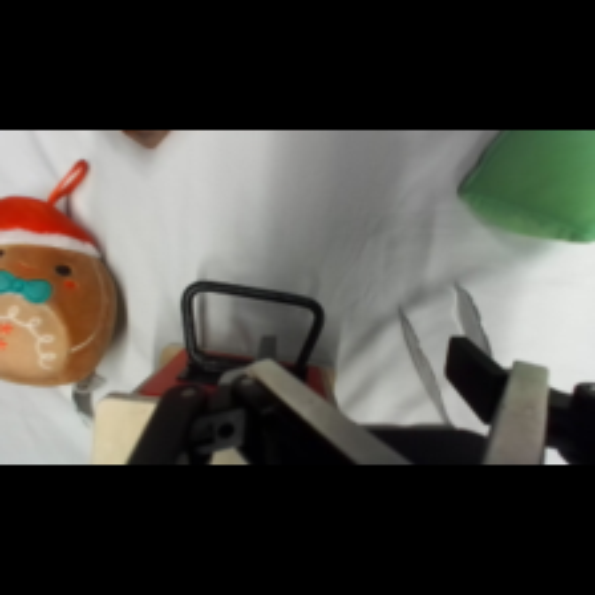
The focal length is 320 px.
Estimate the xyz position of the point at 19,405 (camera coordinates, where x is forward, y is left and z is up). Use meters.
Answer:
(0.295, 0.256, -0.095)

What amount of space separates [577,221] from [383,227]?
13.5cm

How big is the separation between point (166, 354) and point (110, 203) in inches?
5.40

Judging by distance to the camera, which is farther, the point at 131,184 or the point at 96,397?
the point at 96,397

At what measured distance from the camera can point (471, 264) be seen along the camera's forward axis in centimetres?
29.0

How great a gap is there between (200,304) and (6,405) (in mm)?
203

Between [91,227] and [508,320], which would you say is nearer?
[91,227]

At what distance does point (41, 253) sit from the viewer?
0.23 m

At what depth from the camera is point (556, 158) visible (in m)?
0.24

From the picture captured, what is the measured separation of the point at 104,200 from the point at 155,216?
43mm

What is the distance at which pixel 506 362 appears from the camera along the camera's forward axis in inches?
11.95

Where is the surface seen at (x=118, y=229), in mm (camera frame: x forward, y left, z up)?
(275, 154, 62)

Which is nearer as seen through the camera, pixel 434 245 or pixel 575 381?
pixel 434 245

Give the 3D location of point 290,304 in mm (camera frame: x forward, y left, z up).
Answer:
(275, 7, -2)

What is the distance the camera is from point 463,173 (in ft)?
0.91

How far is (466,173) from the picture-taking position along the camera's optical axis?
0.910 feet

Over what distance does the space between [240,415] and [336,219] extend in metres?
0.21

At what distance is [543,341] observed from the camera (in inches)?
11.88

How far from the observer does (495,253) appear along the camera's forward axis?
28.9cm

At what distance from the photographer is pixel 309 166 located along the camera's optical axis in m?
0.27

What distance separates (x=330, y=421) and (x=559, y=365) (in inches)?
12.93
